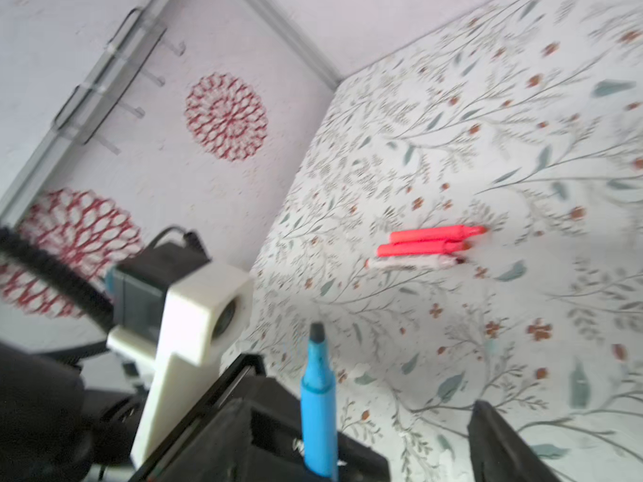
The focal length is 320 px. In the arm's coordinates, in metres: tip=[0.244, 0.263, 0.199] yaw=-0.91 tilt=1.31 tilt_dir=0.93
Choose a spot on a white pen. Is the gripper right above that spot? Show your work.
White pen: pixel (405, 262)
Where the gripper would land: (568, 478)
Error right in the picture ~ -0.082 m
Error up in the picture ~ 0.186 m
Picture right, in the arm's axes = (cos(yaw), sin(yaw)) = (cos(-0.91), sin(-0.91)) = (0.614, -0.790)
Picture up, in the arm's axes = (-sin(yaw), cos(yaw)) = (0.790, 0.614)
Move = error right * picture right + error up * picture up = -0.082 * (0.614, -0.790) + 0.186 * (0.790, 0.614) = (0.097, 0.179) m
New position = tip + move = (0.244, 0.263) + (0.097, 0.179) = (0.341, 0.442) m
Length of the move = sqrt(0.097**2 + 0.179**2) = 0.204 m
Lined up (within 0.02 m)? 0.204 >= 0.02, so no
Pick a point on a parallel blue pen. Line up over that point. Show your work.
Parallel blue pen: pixel (317, 396)
Where the gripper would land: (568, 478)
Error right in the picture ~ -0.030 m
Error up in the picture ~ 0.014 m
Picture right, in the arm's axes = (cos(yaw), sin(yaw)) = (cos(-0.91), sin(-0.91)) = (0.614, -0.790)
Picture up, in the arm's axes = (-sin(yaw), cos(yaw)) = (0.790, 0.614)
Move = error right * picture right + error up * picture up = -0.030 * (0.614, -0.790) + 0.014 * (0.790, 0.614) = (-0.007, 0.032) m
New position = tip + move = (0.244, 0.263) + (-0.007, 0.032) = (0.237, 0.295) m
Length of the move = sqrt((-0.007)**2 + 0.032**2) = 0.033 m
Lined up already (within 0.02 m)? 0.033 >= 0.02, so no
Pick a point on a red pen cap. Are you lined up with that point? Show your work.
Red pen cap: pixel (453, 232)
Where the gripper would land: (568, 478)
Error right in the picture ~ -0.022 m
Error up in the picture ~ 0.191 m
Picture right, in the arm's axes = (cos(yaw), sin(yaw)) = (cos(-0.91), sin(-0.91)) = (0.614, -0.790)
Picture up, in the arm's axes = (-sin(yaw), cos(yaw)) = (0.790, 0.614)
Move = error right * picture right + error up * picture up = -0.022 * (0.614, -0.790) + 0.191 * (0.790, 0.614) = (0.137, 0.135) m
New position = tip + move = (0.244, 0.263) + (0.137, 0.135) = (0.381, 0.398) m
Length of the move = sqrt(0.137**2 + 0.135**2) = 0.192 m
Lined up (within 0.02 m)? 0.192 >= 0.02, so no
